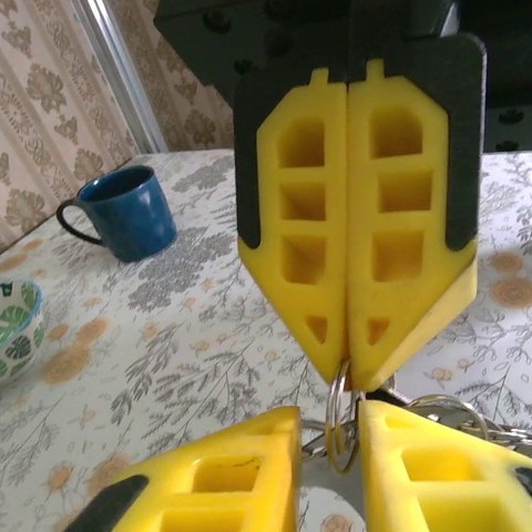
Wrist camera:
width across the blue mug near (x=124, y=202) (inches) = 4.6
